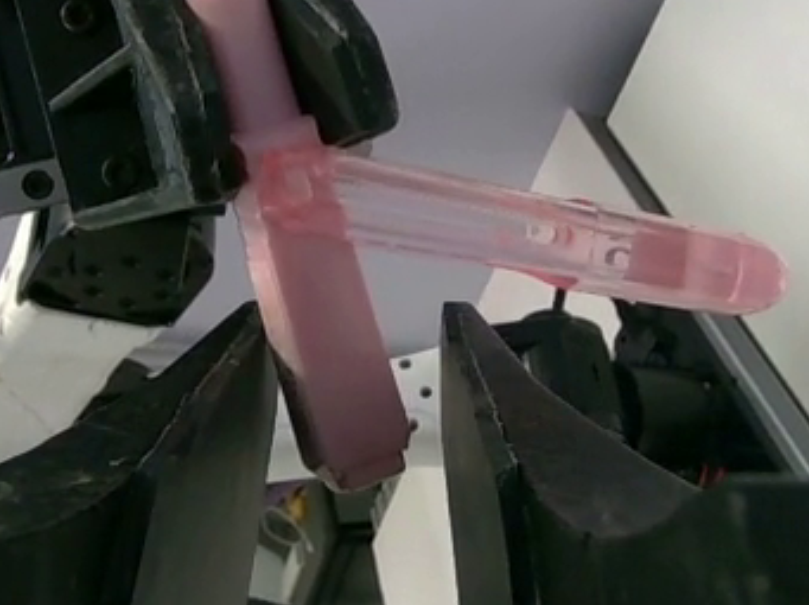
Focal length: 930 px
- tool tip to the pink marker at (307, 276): 0.04 metres
